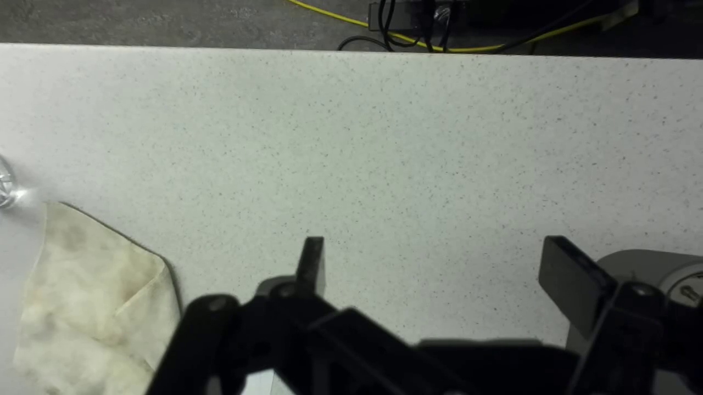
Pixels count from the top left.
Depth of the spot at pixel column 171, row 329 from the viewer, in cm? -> Close to 49.7 cm.
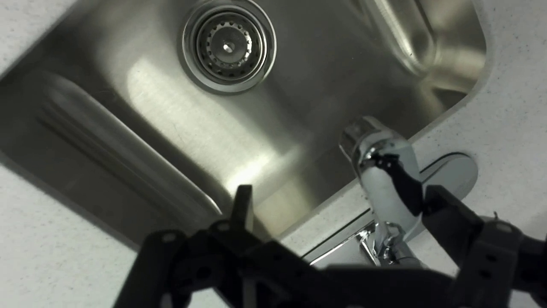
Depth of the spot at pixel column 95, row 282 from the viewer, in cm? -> Close to 31.0 cm.
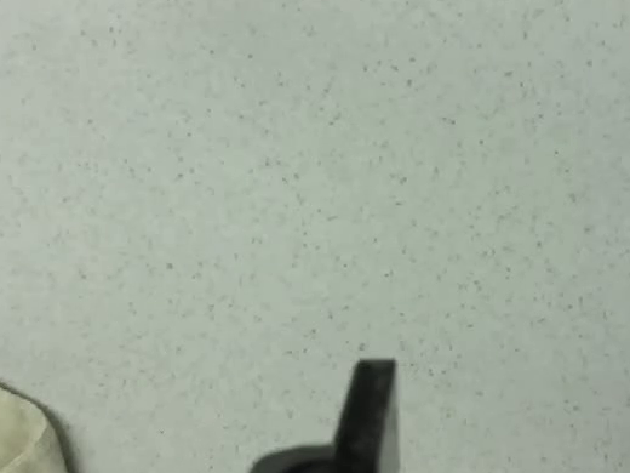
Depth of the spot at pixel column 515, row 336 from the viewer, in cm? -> Close to 39.0 cm.
